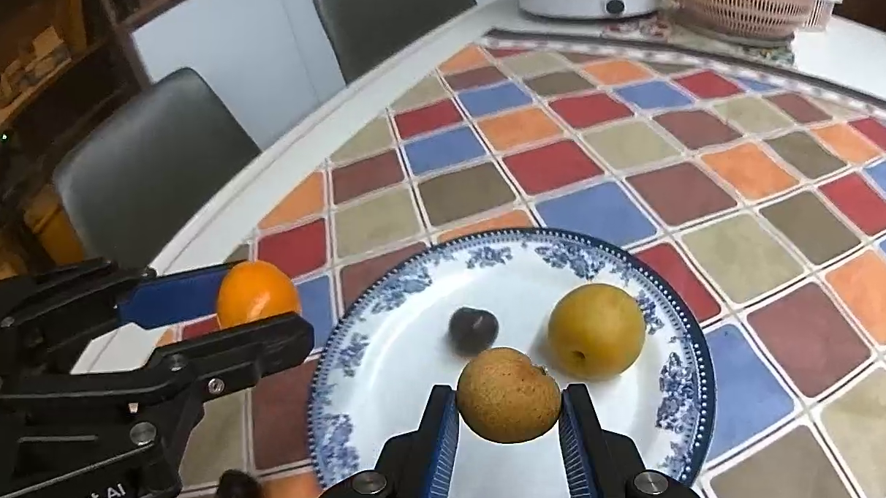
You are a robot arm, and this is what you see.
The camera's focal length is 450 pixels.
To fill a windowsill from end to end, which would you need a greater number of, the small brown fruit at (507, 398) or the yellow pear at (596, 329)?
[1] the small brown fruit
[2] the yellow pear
[1]
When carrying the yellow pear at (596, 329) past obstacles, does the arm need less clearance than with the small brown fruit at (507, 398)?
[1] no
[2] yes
[1]
